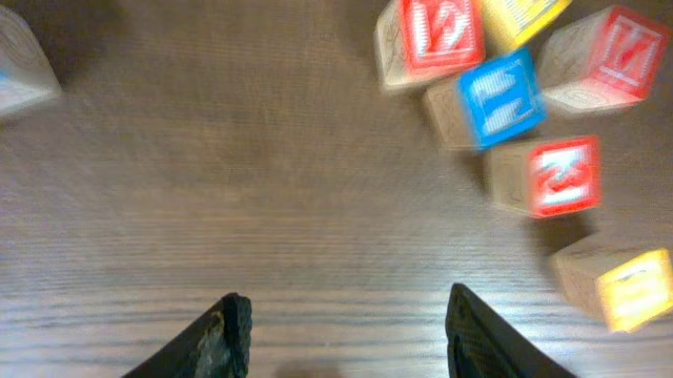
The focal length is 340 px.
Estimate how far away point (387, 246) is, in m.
0.16
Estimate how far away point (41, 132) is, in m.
0.13
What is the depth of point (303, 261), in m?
0.16
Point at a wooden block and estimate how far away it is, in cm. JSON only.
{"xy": [543, 171], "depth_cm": 13.8}
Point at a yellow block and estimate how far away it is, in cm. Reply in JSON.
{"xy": [636, 285], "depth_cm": 15.2}
